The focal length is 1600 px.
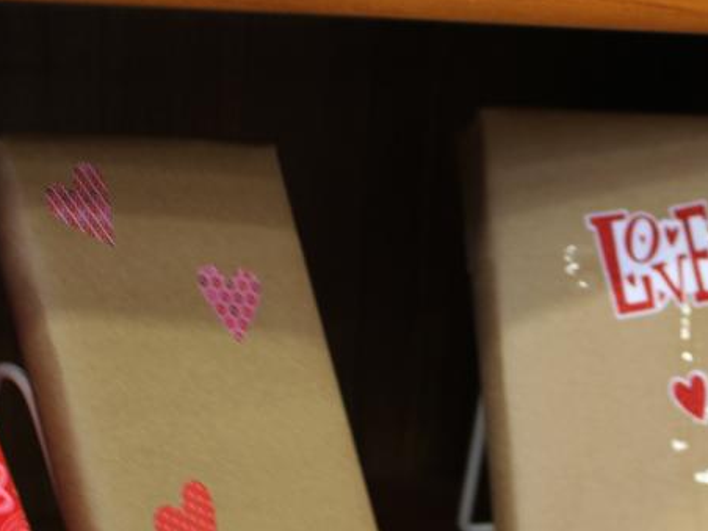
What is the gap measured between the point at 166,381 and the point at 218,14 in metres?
0.40

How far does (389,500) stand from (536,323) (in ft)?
1.05

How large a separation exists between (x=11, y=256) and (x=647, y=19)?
352 millimetres

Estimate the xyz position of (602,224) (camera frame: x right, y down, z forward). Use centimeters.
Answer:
(16, -3, 100)

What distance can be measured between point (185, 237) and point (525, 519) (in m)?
0.27

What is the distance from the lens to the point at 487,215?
0.99 m

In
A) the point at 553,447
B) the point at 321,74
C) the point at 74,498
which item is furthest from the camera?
the point at 321,74

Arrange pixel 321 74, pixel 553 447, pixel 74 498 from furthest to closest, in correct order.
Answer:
pixel 321 74, pixel 553 447, pixel 74 498

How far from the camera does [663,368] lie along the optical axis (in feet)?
3.30

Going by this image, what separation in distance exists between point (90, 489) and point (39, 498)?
343 millimetres

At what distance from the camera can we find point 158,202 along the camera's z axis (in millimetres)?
862

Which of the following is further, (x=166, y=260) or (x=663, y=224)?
(x=663, y=224)

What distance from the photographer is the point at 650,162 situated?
1.03m

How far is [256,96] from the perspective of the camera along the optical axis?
46.2 inches

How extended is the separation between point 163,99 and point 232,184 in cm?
26

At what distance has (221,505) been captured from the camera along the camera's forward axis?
2.75 ft

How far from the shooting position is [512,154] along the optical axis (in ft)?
3.26

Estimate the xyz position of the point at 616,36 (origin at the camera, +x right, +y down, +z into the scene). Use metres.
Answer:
(0.22, -0.19, 1.34)

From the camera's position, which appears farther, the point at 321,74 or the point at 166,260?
the point at 321,74

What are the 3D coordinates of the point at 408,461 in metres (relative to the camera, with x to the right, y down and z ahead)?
(0.04, 0.16, 1.29)

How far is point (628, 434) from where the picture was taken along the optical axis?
99 cm

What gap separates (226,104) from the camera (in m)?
1.16

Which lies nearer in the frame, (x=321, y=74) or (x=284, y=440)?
(x=284, y=440)
